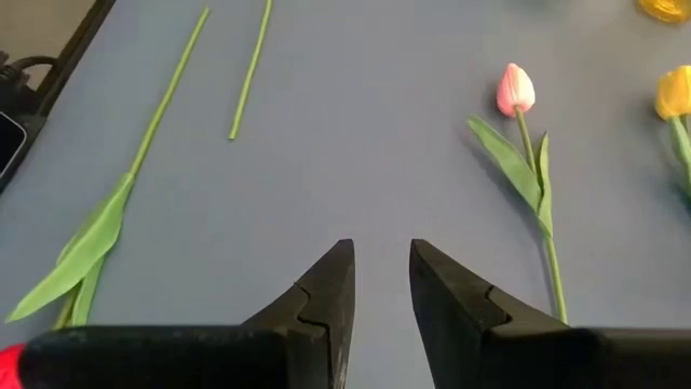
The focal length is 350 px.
### What is the distance between the camera and point column 288, row 211? [mm] Tell me briefly.
The camera is 247 mm from point column 288, row 211.

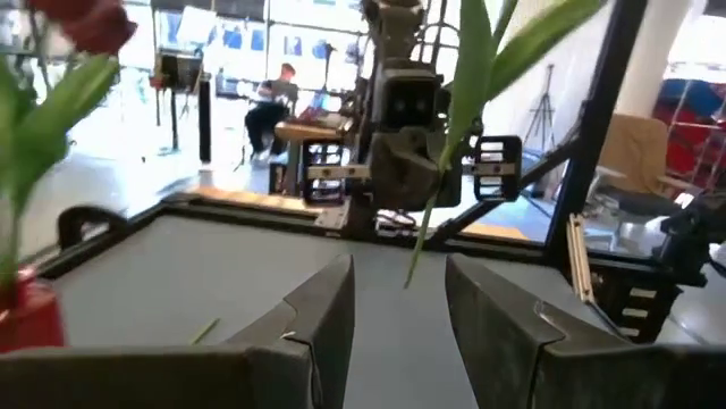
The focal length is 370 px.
### What is the distance between the camera and point column 252, row 41? [mm] Tell me briefly.
The camera is 4129 mm from point column 252, row 41.

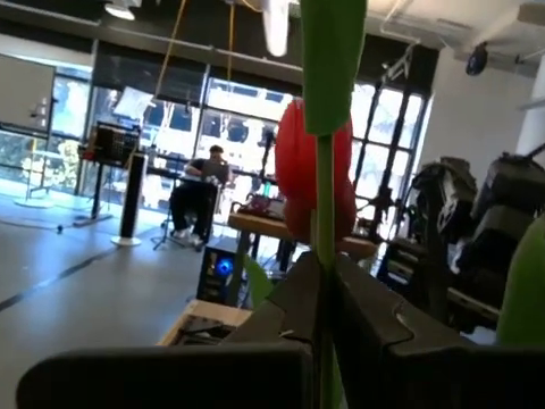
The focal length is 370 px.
### What is the distance between the camera and point column 451, row 180? [mm] Tell me briefly.
The camera is 539 mm from point column 451, row 180.

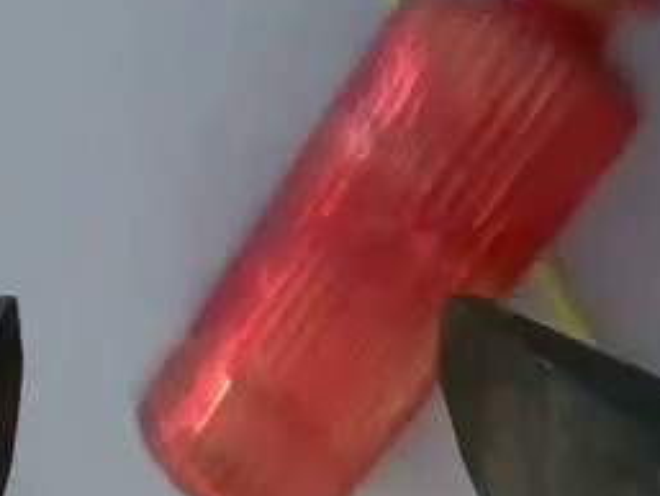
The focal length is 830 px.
### What is the distance between the camera and point column 455, row 371? [mm] Tell me briefly.
The camera is 108 mm from point column 455, row 371.

